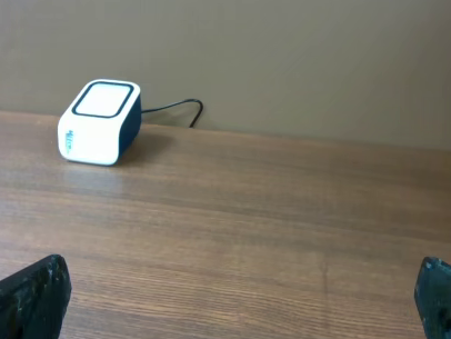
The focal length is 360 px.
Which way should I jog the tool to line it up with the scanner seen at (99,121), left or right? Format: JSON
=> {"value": "left"}
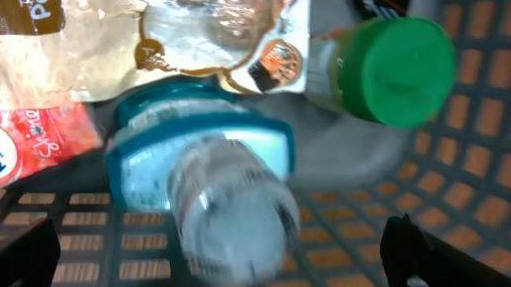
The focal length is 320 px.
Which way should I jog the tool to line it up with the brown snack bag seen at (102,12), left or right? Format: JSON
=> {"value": "left"}
